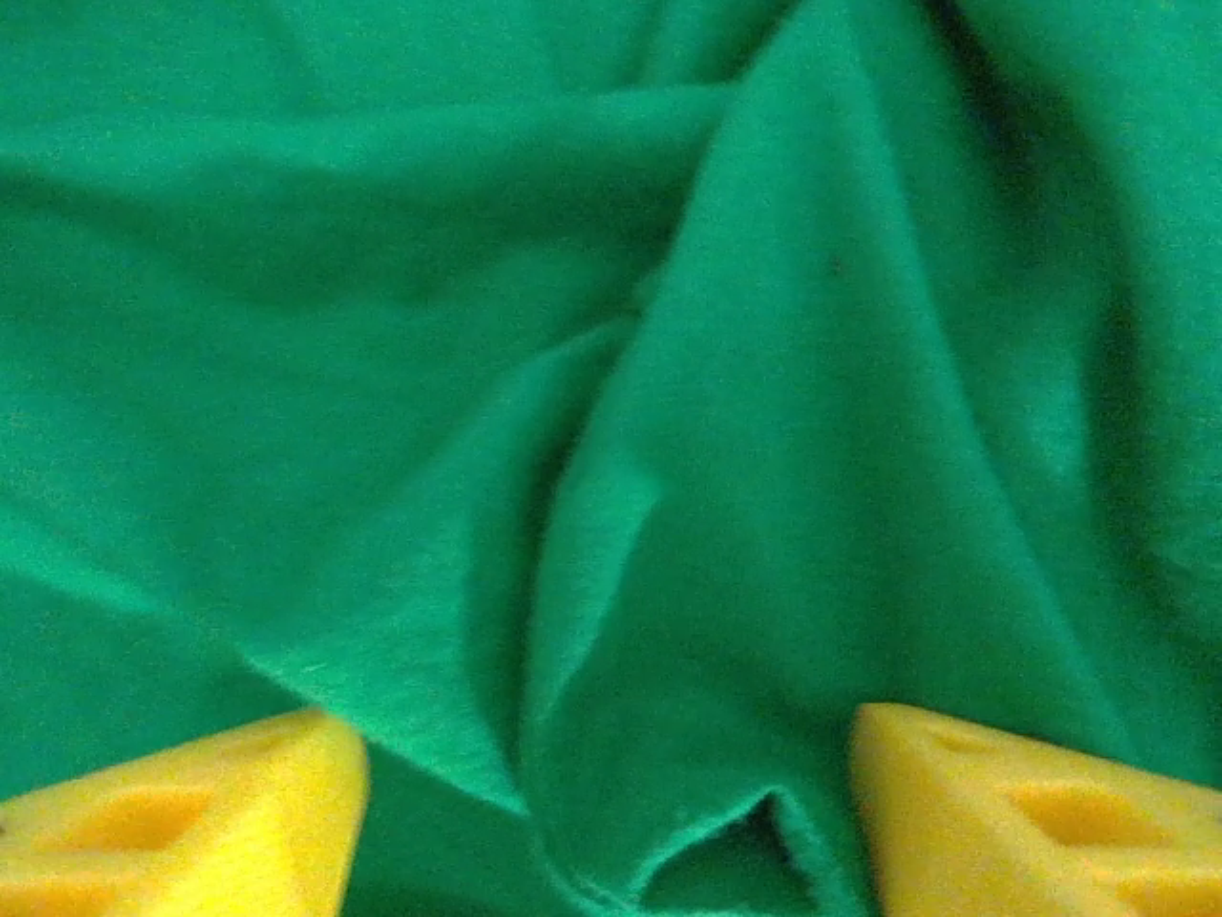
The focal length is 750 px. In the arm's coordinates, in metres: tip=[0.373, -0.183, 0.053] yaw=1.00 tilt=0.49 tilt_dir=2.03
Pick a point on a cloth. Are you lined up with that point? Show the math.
Cloth: at (587, 396)
Spot straight below the gripper: (606, 745)
Error right in the picture ≈ -0.002 m
Error up in the picture ≈ 0.042 m
Picture right, in the arm's axes = (cos(yaw), sin(yaw)) = (cos(1.00), sin(1.00)) = (0.540, 0.841)
Picture up, in the arm's axes = (-sin(yaw), cos(yaw)) = (-0.841, 0.540)
Move = error right × picture right + error up × picture up = -0.002 × (0.540, 0.841) + 0.042 × (-0.841, 0.540) = (-0.036, 0.021) m
Target = tip + move = (0.373, -0.183) + (-0.036, 0.021) = (0.337, -0.162) m
Distance to move = √((-0.036)² + 0.021²) = 0.042 m
Lined up (within 0.02 m)? 0.042 ≥ 0.02, so no
